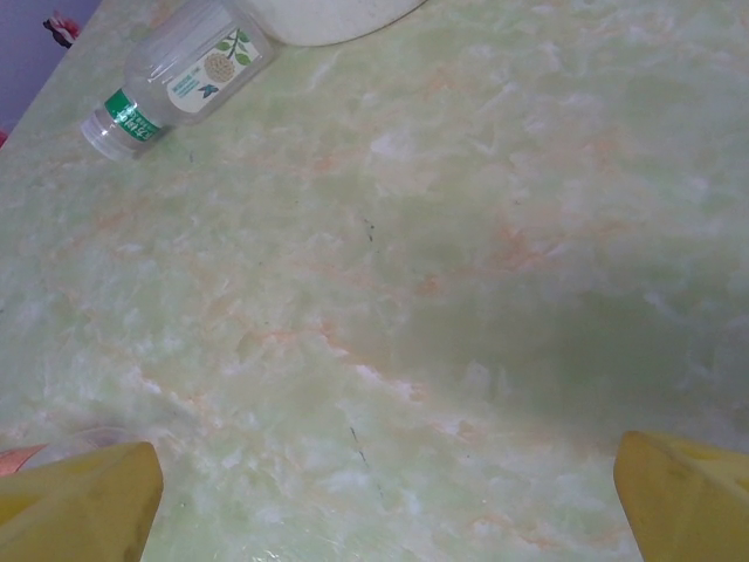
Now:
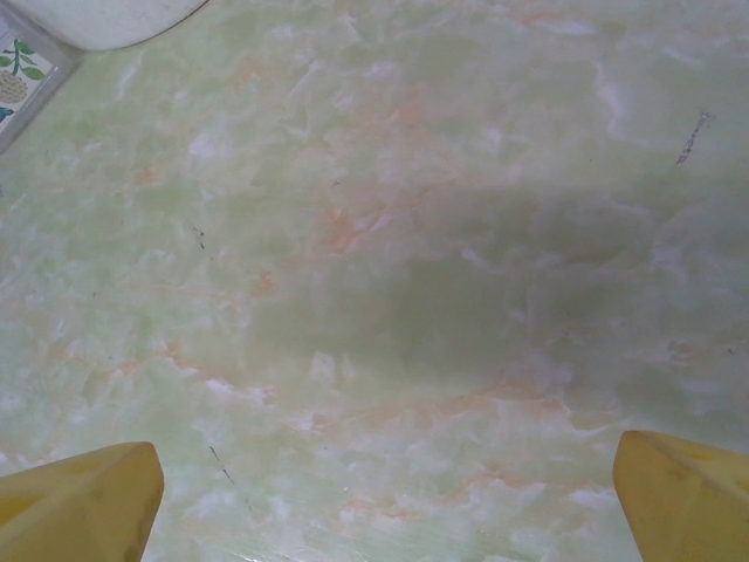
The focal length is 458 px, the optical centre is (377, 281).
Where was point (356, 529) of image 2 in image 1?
[488, 544]
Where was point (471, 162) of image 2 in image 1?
[667, 206]
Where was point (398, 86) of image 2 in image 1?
[596, 119]
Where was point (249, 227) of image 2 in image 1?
[421, 229]
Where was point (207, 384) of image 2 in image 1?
[356, 368]
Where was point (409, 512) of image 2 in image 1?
[548, 542]
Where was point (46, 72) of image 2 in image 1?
[252, 59]
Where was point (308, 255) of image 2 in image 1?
[477, 267]
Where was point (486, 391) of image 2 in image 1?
hidden
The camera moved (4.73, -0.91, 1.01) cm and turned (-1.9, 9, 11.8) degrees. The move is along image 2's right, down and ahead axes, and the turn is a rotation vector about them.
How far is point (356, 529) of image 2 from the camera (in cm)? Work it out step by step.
In image 1: (488, 544)
Lens distortion: small
Corrected for the turn = (488, 544) rotated by (1.9, -9, -11.8) degrees = (460, 497)
Shift in x = 460 - 356 = 104 px
Pixels from centre = 460 - 377 = 83 px
Depth = (focal length × move right - pixels from centre × move ahead) / shift = (458 × 4.73 - 83 × 1.01) / 104 = (2166.34 - 83.83) / 104 = 2082.51 / 104 = 20.0 cm
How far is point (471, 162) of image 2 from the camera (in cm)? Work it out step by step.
In image 1: (667, 206)
Lens distortion: small
Corrected for the turn = (667, 206) rotated by (1.9, -9, -11.8) degrees = (556, 150)
Shift in x = 556 - 471 = 85 px
Pixels from centre = 556 - 377 = 179 px
Depth = (focal length × move right - pixels from centre × move ahead) / shift = (458 × 4.73 - 179 × 1.01) / 85 = (2166.34 - 180.79) / 85 = 1985.55 / 85 = 23.4 cm
